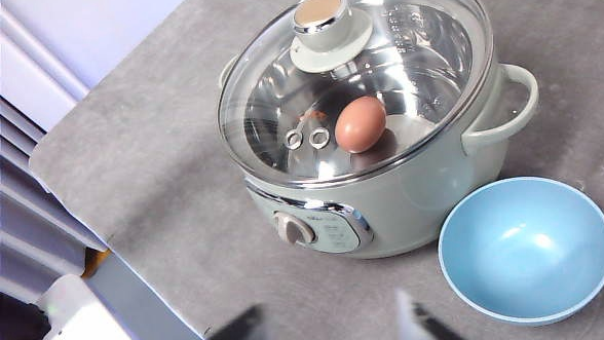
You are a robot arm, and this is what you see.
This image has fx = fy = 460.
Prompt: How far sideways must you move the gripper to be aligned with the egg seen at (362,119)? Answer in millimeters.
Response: 24 millimeters right

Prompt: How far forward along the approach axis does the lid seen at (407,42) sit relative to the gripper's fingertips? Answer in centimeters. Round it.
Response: 35 centimeters

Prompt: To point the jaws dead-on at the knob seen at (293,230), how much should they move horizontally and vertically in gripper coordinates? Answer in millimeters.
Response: 35 millimeters left / 71 millimeters down

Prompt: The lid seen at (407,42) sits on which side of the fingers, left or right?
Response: right

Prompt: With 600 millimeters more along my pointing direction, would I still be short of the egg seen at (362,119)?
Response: no

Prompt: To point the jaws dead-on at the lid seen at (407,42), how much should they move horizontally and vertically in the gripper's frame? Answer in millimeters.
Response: 67 millimeters right / 73 millimeters up

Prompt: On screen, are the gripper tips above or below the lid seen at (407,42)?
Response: below

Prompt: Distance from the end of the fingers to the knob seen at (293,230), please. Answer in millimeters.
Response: 250 millimeters

